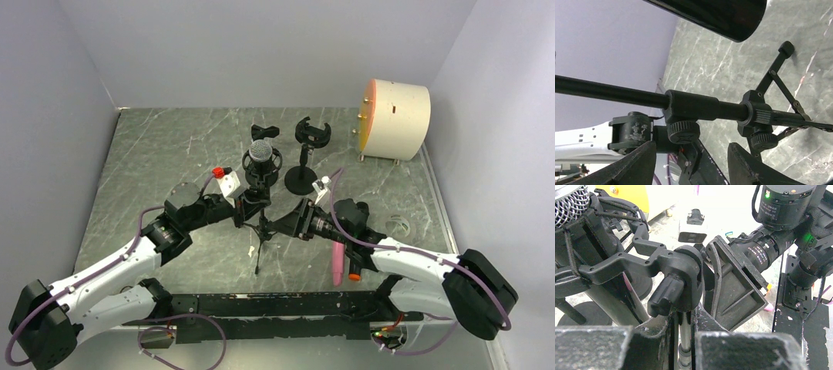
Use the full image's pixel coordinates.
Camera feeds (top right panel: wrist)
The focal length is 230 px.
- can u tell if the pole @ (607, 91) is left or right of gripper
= left
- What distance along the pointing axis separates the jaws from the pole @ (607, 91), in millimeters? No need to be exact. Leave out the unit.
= 18
